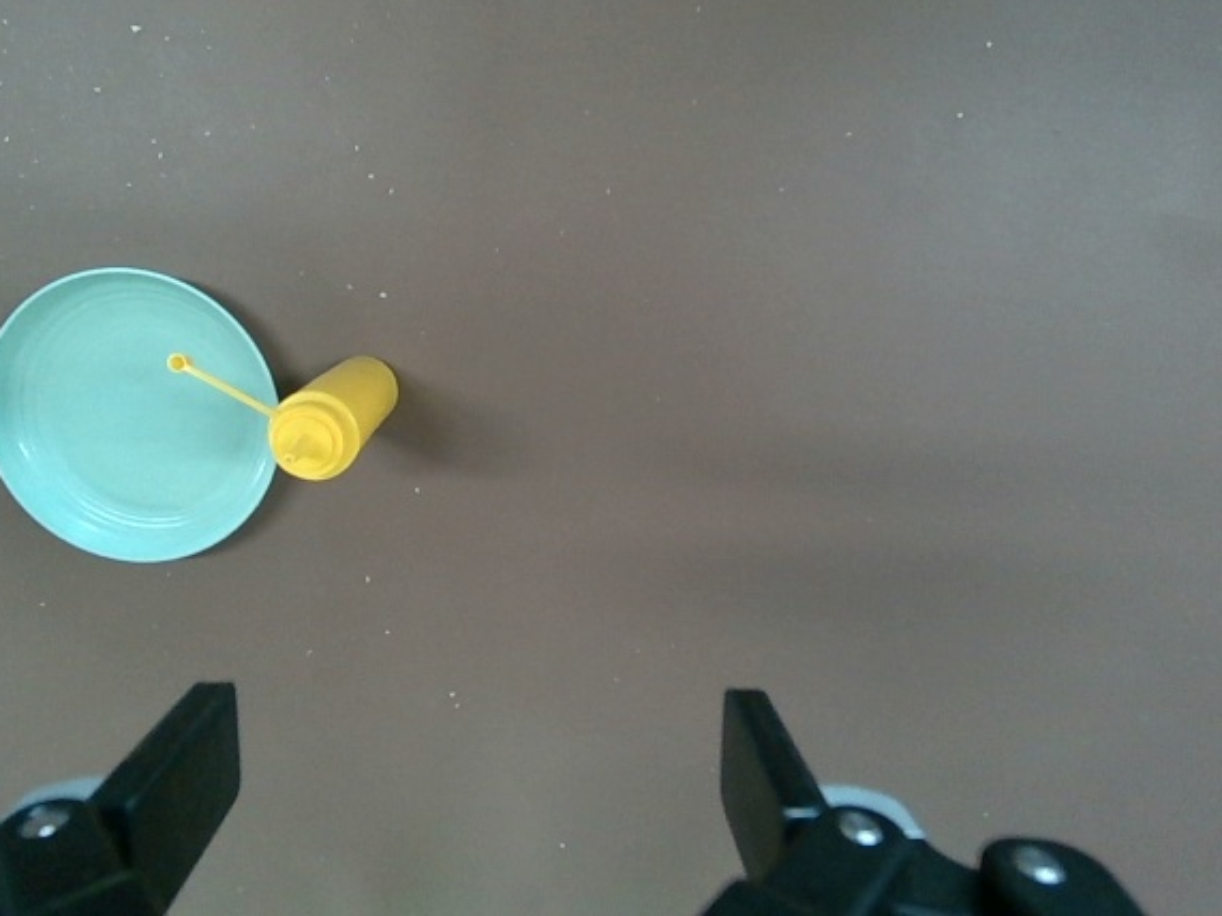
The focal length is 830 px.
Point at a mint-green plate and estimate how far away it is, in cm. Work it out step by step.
Position in the image: (125, 416)
Edges: (128, 268), (128, 559)
Apparent span = 559 - 268 = 291 px
Actual span ≈ 19.8 cm
Depth = focal length · actual span / apparent span = 830 · 19.8 / 291 = 56.5 cm
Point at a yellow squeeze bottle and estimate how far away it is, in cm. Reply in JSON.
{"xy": [332, 420], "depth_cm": 42.1}
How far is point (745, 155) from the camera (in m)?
0.539
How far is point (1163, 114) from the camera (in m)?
0.535
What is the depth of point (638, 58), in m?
0.527
